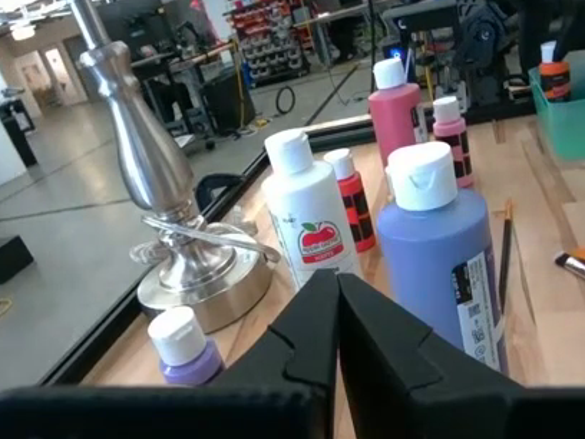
From the camera's point of view, which is nearer: the spot at (307, 30) or the spot at (278, 340)?
The spot at (278, 340)

From the camera's point of view, which is nearer: the blue bottle at (440, 257) or the spot at (175, 352)?
The blue bottle at (440, 257)

From the camera's point of view, which is nearer: the spot at (317, 32) or the spot at (514, 274)?
The spot at (514, 274)

From the camera's point of view, which is nearer: the spot at (281, 157) or the spot at (584, 118)?
The spot at (281, 157)

Could you tell me how far apart the spot at (175, 352) and the blue bottle at (440, 257) really are? In centimetres, please.
19 cm

What's the spatial distance between the spot at (307, 30) and the spot at (281, 157)? In centimetres, please.
437 cm

